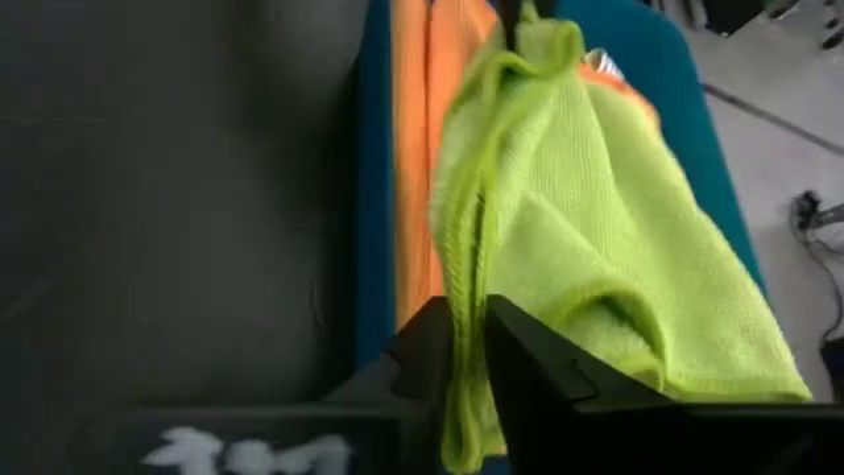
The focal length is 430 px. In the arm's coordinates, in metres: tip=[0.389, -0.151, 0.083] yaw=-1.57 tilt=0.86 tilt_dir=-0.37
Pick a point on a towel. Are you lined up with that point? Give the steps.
Towel: pixel (587, 272)
Spot straight below the gripper: (367, 360)
Error right in the image ~ 0.034 m
Error up in the image ~ 0.013 m
Image right, in the arm's axes = (cos(yaw), sin(yaw)) = (cos(-1.57), sin(-1.57)) = (0.001, -1.000)
Image up, in the arm's axes = (-sin(yaw), cos(yaw)) = (1.000, 0.001)
Move = error right * image right + error up * image up = 0.034 * (0.001, -1.000) + 0.013 * (1.000, 0.001) = (0.013, -0.034) m
Target = tip + move = (0.389, -0.151) + (0.013, -0.034) = (0.402, -0.185) m
Distance to move = sqrt(0.013**2 + (-0.034)**2) = 0.036 m
Lined up (within 0.02 m)? 0.036 >= 0.02, so no
